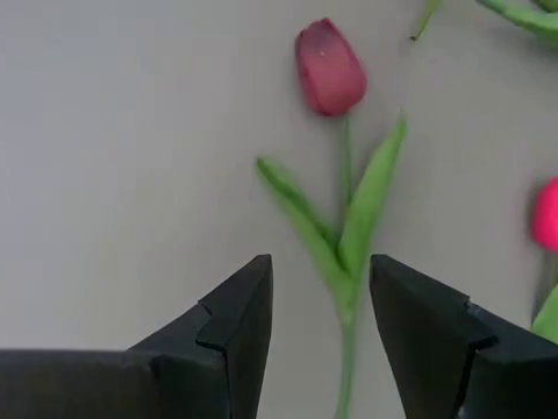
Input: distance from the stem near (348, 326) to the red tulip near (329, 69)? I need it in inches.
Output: About 5.6in.
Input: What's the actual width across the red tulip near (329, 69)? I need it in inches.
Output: I'd put it at 1.2in.
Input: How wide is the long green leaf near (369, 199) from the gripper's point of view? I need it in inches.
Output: roughly 0.7in
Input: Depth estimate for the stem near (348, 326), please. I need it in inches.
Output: About 8.6in from the camera.
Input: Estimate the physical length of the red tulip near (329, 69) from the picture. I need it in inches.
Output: 1.7in, roughly.
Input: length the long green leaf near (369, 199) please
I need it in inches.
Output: It comes to about 3.0in.
